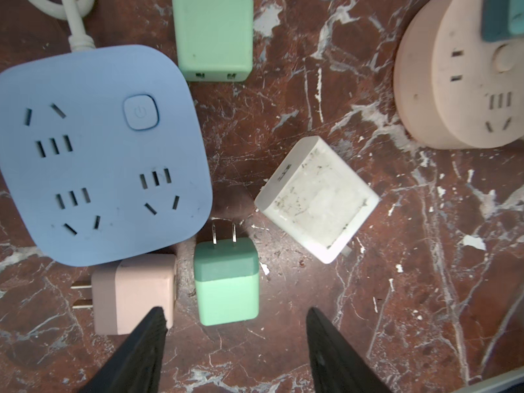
Question: If the pink plug at (135, 292) shifted slightly right in the frame, would the horizontal distance between the pink plug at (135, 292) and the green plug at (226, 282) shrink? Answer in JSON.
Answer: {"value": "yes"}

Question: With image rows numbered from the top starting at zero, is the row number of the blue square power strip smaller than that of the pink plug at (135, 292)? Answer in JSON.
Answer: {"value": "yes"}

Question: In the camera image, which way does the gripper travel when it goes straight from the green plug at (226, 282) over to the dirty white plug at (316, 197): left or right? Answer in JSON.
Answer: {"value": "right"}

Question: In the camera image, with column numbers increasing rightward, does the pink plug at (135, 292) have a larger or smaller column number than the gripper? Answer in JSON.
Answer: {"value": "smaller"}

Question: If the dirty white plug at (316, 197) is going to bump into the blue square power strip by moving sideways, it has to move which way in the picture, right or left? Answer in JSON.
Answer: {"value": "left"}

Question: Which direction, left or right, would the blue square power strip travel in this view if relocated to the gripper's other side? Answer in JSON.
Answer: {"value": "right"}

